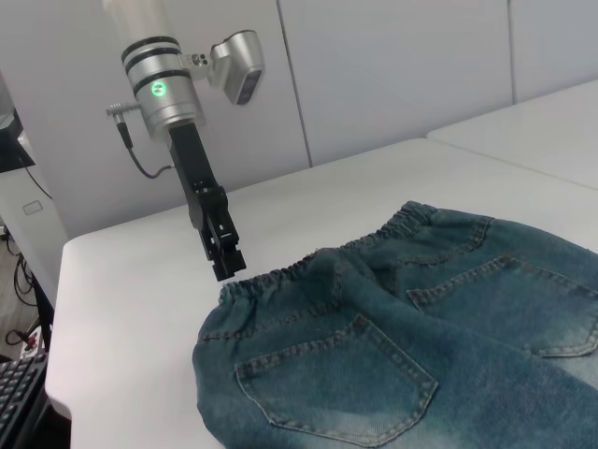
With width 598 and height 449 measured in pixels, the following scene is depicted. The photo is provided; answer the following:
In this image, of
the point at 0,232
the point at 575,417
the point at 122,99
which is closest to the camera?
the point at 575,417

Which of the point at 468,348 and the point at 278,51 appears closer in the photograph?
the point at 468,348

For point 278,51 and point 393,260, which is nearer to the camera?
point 393,260

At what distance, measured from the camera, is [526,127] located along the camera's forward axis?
874 millimetres

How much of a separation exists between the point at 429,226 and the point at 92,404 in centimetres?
35.8

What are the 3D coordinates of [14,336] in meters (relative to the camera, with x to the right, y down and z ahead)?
(-1.018, 0.388, 2.003)

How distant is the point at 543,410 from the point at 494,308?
11.9cm

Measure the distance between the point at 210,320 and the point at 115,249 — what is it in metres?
0.303

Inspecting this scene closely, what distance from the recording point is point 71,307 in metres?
0.618

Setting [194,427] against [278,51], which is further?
[278,51]

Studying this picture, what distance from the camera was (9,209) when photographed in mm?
1480

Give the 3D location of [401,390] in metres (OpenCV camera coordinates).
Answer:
(0.065, 0.111, 0.385)

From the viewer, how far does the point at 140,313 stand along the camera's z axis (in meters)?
0.570

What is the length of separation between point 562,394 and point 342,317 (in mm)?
188

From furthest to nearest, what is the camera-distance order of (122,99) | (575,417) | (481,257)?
(122,99) > (481,257) > (575,417)

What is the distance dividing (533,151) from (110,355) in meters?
0.590

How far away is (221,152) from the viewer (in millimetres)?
861

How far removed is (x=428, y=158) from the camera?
836mm

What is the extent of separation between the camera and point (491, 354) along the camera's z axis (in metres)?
0.367

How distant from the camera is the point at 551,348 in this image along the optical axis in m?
0.386

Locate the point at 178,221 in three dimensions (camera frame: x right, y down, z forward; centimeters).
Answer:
(-18.0, -0.6, 80.9)

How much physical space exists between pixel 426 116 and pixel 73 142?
1.800ft

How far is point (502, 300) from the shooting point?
44.8cm
